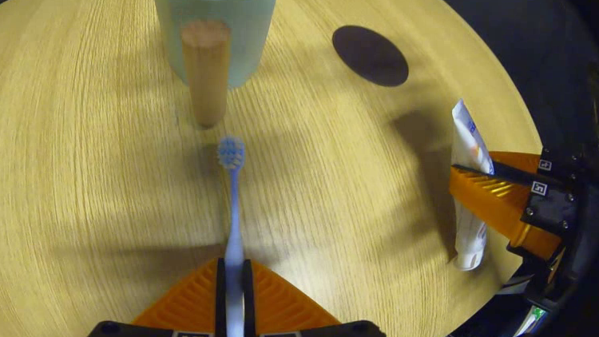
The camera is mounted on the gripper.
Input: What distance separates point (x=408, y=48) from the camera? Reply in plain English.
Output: The z-distance from the camera to point (x=408, y=48) is 33.6 cm.
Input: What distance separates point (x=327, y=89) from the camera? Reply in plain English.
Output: The z-distance from the camera to point (x=327, y=89) is 25.5 cm.
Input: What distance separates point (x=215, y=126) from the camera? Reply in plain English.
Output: The z-distance from the camera to point (x=215, y=126) is 20.9 cm.
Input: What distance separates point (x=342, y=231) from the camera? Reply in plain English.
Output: The z-distance from the camera to point (x=342, y=231) is 22.0 cm.
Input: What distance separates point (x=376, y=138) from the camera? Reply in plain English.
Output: The z-distance from the camera to point (x=376, y=138) is 25.7 cm.
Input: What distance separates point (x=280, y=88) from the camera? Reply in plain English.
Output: The z-distance from the camera to point (x=280, y=88) is 23.9 cm.
